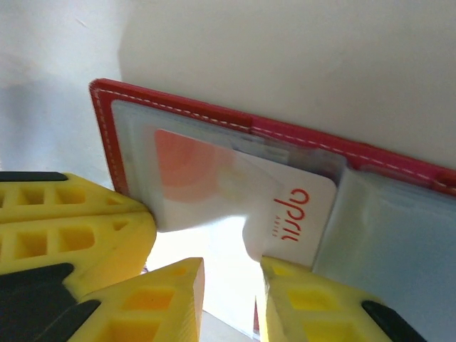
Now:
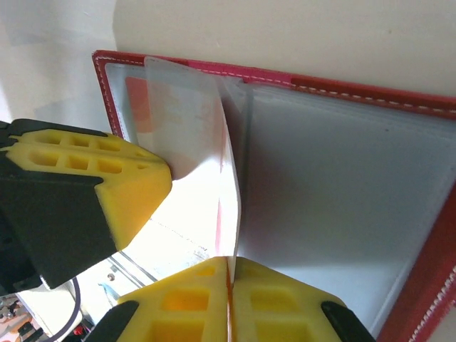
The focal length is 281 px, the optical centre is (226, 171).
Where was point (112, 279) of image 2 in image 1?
hidden
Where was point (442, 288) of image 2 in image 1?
out of view
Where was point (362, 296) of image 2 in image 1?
out of view
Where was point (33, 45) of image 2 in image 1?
out of view
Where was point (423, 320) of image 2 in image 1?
out of view
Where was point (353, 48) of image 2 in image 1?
out of view
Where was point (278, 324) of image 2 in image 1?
on the gripper
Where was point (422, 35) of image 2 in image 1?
out of view
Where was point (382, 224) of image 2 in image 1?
out of view
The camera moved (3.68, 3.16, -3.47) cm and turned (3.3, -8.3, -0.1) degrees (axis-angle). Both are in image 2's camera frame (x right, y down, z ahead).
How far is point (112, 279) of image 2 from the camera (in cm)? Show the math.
In image 1: hidden, so can't triangulate
Estimated depth ≈ 31.6 cm
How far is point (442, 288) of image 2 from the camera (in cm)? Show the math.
In image 1: out of view, so can't triangulate
Estimated depth ≈ 8.0 cm
